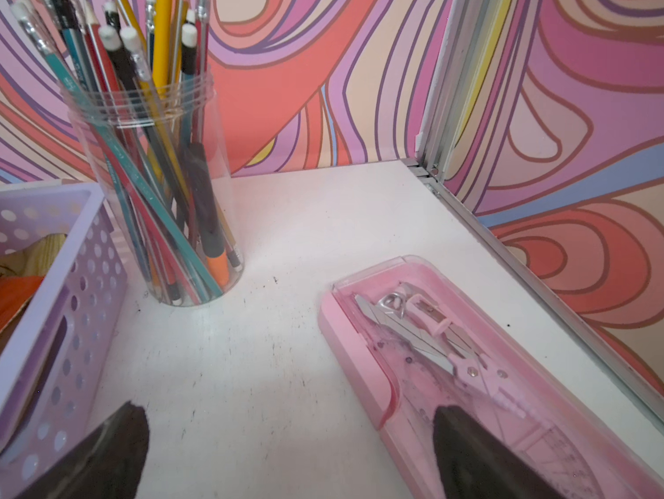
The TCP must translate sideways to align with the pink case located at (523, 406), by 13.0 cm to the right.
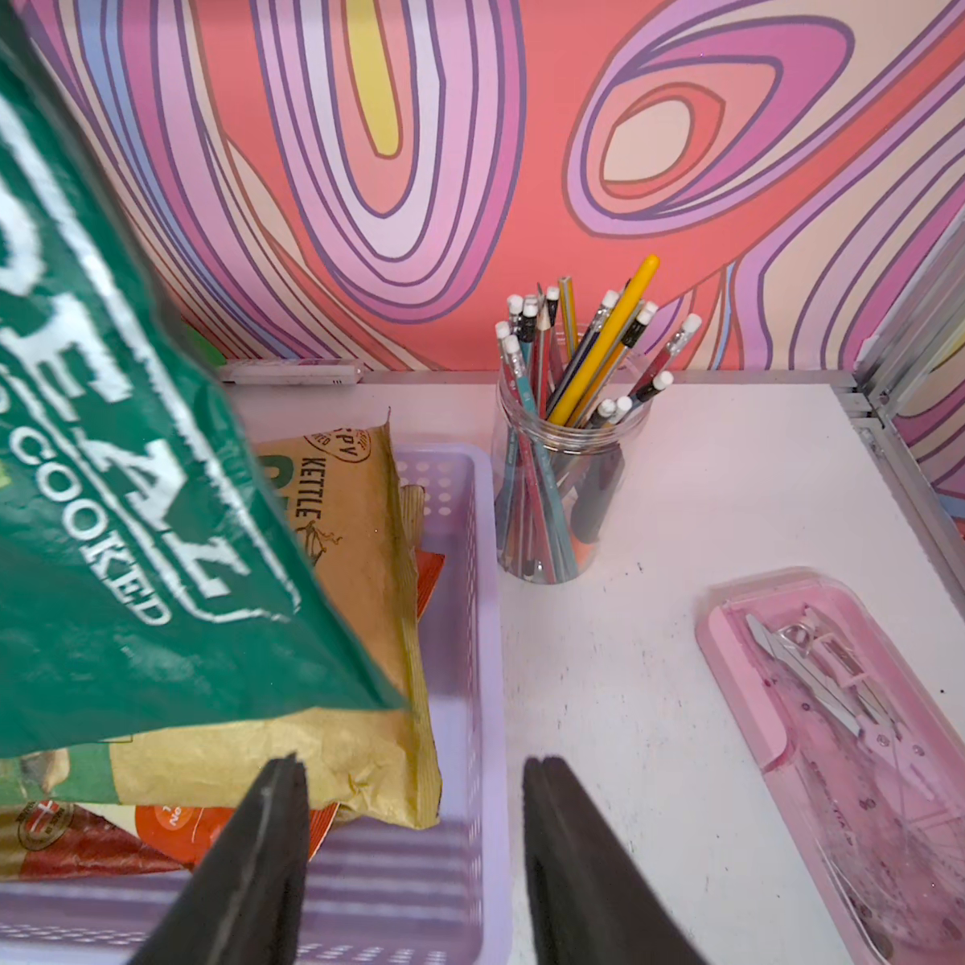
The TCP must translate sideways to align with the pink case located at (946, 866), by 26.6 cm to the right.
